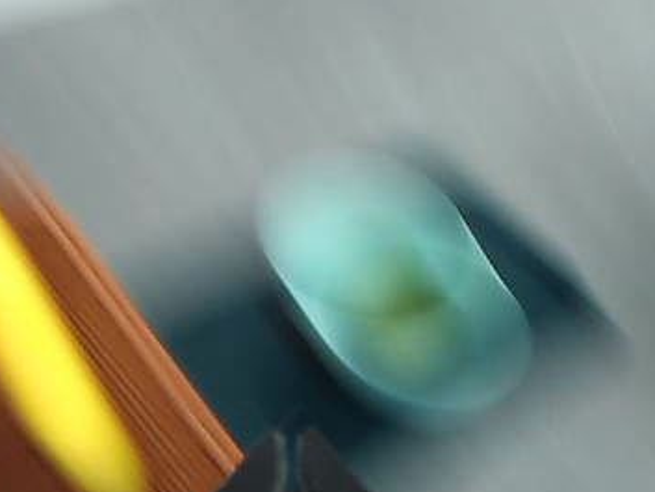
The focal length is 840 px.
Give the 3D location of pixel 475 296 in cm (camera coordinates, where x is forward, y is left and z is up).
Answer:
(55.0, -9.6, -3.3)

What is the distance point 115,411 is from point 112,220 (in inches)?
6.81

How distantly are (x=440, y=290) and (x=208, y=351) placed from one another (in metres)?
0.159

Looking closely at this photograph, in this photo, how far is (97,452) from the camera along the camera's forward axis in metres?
0.380

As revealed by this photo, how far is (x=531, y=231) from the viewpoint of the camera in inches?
23.80

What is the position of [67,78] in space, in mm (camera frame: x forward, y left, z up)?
(647, 201, 129)

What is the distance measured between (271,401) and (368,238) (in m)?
0.153

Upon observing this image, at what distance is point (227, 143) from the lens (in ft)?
2.052

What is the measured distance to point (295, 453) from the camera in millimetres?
446

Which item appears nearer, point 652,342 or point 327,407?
point 327,407

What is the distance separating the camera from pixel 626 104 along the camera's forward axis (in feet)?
2.414

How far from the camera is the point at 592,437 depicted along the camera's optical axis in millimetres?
486

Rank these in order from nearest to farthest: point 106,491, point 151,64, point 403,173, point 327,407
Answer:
point 106,491, point 327,407, point 403,173, point 151,64

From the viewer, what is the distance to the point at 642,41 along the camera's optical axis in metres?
0.813

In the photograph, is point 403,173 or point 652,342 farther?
point 403,173

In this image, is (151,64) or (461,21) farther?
(461,21)

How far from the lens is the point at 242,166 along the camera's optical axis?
60.9 cm

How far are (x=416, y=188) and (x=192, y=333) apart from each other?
0.703 ft

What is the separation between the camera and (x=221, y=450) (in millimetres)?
369

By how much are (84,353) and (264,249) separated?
16.0cm

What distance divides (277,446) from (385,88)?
2.003ft

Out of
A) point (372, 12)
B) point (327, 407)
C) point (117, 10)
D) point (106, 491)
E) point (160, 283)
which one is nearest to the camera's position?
point (106, 491)

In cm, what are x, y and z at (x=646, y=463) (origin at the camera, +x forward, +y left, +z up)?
(47.9, -17.8, -12.1)
